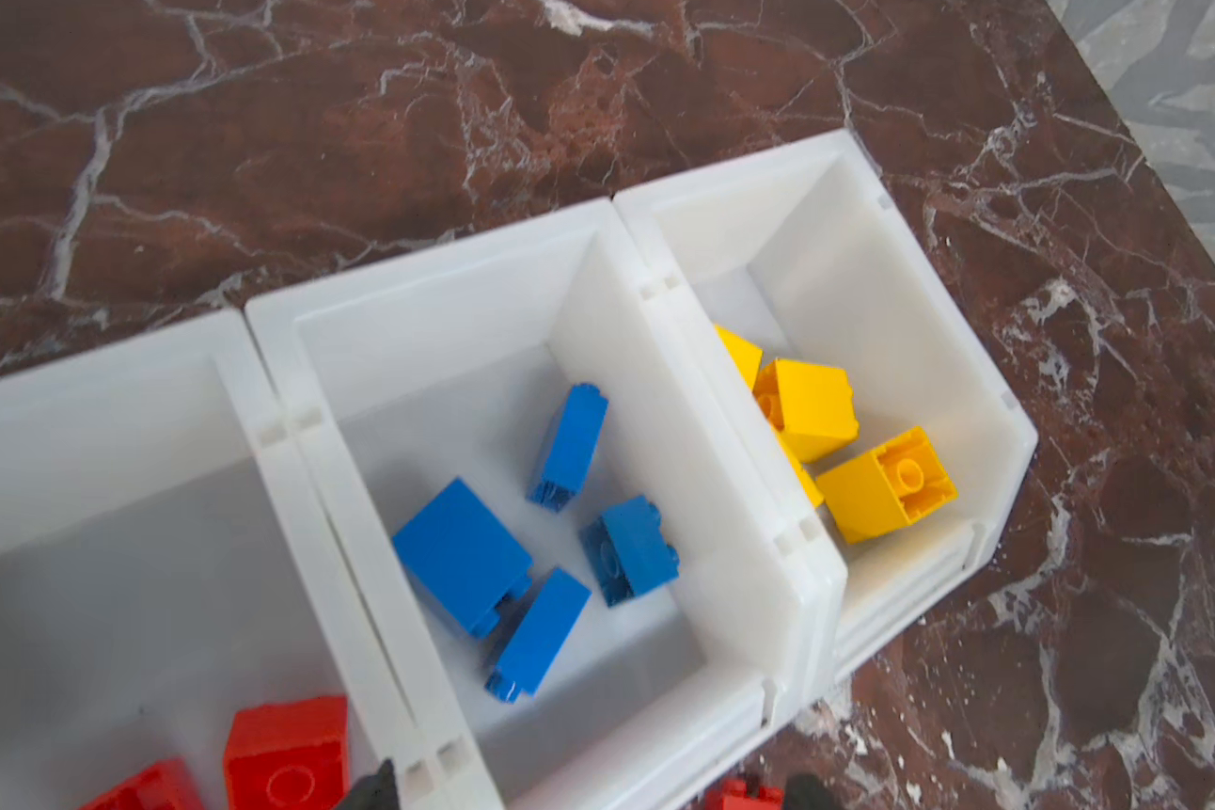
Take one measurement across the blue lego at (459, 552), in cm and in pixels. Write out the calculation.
True size ≈ 3.9 cm
Edge pixels: (421, 511), (503, 600)
Size in pixels = √((503 − 421)² + (600 − 511)²) = 121 px
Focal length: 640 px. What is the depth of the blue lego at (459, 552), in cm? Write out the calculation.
Distance from the camera = focal length × true size ÷ size in pixels = 640 × 3.9 ÷ 121 = 20.6 cm
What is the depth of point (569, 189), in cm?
31.6
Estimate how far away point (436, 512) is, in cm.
21.3
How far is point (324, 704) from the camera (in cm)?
19.6
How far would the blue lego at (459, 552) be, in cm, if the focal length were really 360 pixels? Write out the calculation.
Distance from the camera = focal length × true size ÷ size in pixels = 360 × 3.9 ÷ 121 = 11.6 cm
